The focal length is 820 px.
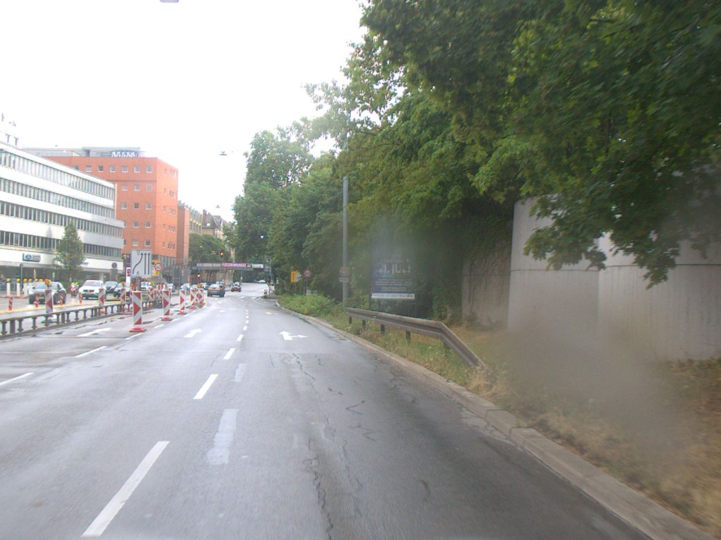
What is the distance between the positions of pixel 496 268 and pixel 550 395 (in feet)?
37.7

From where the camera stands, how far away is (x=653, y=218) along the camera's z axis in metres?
9.64

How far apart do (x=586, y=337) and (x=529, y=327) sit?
178 cm

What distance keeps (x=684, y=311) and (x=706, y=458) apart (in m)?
5.81

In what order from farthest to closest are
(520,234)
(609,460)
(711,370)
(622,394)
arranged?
(520,234), (711,370), (622,394), (609,460)

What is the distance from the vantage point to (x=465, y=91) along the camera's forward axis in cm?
1050

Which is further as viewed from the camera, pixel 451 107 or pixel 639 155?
pixel 451 107

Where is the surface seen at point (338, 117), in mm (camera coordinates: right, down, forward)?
(-632, -4124, 23317)

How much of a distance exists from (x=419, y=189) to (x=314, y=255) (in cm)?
4134

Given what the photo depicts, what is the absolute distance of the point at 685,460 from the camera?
21.3 feet

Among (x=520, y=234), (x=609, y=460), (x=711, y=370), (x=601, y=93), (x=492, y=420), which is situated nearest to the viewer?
(x=609, y=460)

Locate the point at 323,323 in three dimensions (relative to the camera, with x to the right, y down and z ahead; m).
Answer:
(-1.63, 2.24, 36.18)

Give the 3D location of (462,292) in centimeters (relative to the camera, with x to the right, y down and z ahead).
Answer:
(326, 69, 2661)

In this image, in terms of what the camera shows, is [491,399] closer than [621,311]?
Yes

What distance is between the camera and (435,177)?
22138 mm

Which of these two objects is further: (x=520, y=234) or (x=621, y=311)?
(x=520, y=234)

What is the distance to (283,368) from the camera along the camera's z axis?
15.0 metres

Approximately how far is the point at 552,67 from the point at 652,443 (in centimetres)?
400

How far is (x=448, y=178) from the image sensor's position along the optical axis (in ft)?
61.6

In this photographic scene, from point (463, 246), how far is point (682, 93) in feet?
48.6

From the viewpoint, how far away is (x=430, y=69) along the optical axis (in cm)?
1039

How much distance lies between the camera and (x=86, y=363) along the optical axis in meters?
15.2

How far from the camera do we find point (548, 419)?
883cm
